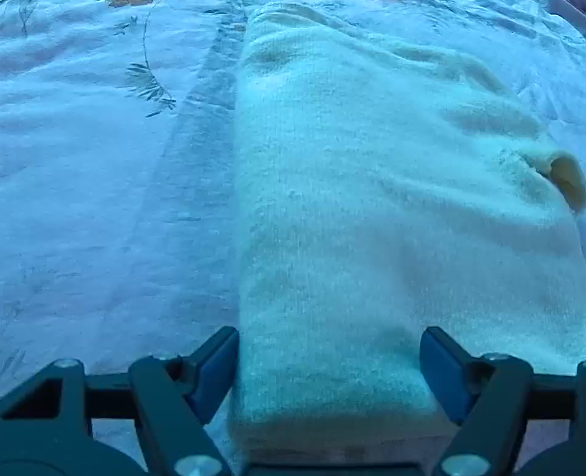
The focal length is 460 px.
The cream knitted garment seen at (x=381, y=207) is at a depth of 19 centimetres.
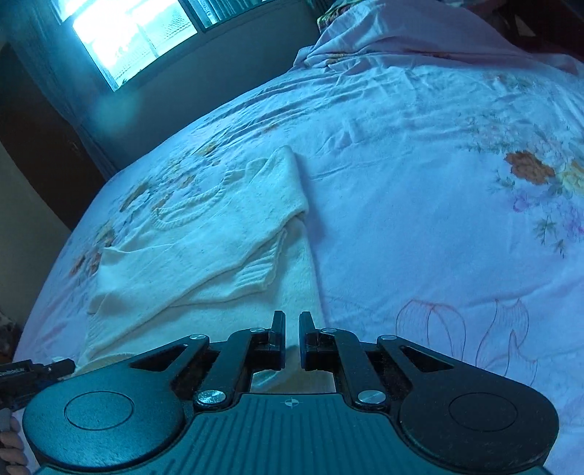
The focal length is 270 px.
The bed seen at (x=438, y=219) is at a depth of 21 centimetres.
